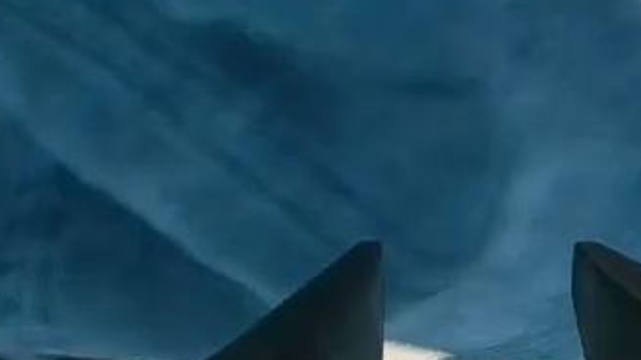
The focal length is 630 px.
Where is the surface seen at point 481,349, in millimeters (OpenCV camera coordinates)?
(48, 50, 184)

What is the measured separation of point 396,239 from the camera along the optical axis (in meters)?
0.164

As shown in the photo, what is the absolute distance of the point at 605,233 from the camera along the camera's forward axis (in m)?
0.155

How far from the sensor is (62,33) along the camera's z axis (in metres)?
0.168

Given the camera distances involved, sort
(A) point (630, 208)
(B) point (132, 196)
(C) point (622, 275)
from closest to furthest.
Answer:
(C) point (622, 275)
(A) point (630, 208)
(B) point (132, 196)

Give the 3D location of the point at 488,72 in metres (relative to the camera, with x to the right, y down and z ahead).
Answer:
(0.042, -0.027, 0.151)

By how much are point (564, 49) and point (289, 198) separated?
0.263 ft

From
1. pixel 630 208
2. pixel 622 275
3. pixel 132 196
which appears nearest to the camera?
pixel 622 275

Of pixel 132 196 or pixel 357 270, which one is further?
pixel 132 196

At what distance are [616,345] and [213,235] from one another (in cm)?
11.2

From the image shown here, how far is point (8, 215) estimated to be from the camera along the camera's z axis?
0.610 ft

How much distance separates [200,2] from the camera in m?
0.160

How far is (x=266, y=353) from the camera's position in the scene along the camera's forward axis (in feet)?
0.230

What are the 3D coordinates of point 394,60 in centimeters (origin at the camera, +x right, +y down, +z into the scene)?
(1.9, -3.0, 15.7)

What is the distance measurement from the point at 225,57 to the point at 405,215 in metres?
0.062

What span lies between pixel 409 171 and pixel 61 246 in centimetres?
9.6

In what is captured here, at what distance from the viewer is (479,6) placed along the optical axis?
147 mm

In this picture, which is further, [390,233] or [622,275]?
[390,233]

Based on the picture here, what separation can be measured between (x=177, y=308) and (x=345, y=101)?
0.070m

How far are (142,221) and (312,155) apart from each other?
49mm

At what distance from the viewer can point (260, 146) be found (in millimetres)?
169

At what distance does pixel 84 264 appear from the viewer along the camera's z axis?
0.585 feet

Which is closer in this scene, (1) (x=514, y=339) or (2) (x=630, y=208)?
(2) (x=630, y=208)
